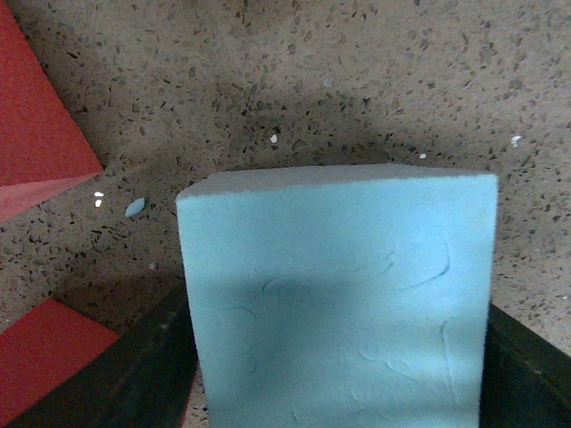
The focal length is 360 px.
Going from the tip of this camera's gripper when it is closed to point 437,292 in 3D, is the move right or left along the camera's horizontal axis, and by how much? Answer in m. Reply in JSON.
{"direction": "right", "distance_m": 0.019}

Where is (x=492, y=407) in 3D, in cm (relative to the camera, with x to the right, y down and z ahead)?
(4.6, 4.2, 7.8)

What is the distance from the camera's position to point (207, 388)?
67 millimetres

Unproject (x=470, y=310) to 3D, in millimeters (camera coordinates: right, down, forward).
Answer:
(36, 18, 68)

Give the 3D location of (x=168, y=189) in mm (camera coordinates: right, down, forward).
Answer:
(-38, -10, 117)

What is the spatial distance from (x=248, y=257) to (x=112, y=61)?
0.280 ft

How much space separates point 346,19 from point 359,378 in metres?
0.106

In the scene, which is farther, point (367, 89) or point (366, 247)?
point (367, 89)

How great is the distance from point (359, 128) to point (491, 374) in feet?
0.263

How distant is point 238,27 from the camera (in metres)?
0.112

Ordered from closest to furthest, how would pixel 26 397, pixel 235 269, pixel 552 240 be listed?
1. pixel 235 269
2. pixel 26 397
3. pixel 552 240

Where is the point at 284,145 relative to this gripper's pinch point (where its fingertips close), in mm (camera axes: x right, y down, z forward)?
(-11, -43, 17)

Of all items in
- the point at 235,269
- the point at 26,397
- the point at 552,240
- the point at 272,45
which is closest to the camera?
the point at 235,269

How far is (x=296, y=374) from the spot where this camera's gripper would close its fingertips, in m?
0.037

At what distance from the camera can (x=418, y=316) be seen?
0.068 m

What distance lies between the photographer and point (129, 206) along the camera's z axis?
0.115 meters

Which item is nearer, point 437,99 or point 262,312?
point 262,312

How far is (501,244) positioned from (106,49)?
0.152 m

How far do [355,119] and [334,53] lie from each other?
0.89 inches

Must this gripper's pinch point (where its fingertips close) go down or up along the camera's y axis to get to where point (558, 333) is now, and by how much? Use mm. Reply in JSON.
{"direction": "down", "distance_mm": 28}

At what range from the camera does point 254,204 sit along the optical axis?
0.062 m

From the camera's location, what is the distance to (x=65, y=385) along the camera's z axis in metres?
0.060

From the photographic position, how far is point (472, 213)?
0.066m

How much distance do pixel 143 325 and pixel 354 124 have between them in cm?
8.9

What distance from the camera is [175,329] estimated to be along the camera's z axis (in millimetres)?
77

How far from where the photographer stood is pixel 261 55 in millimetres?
114
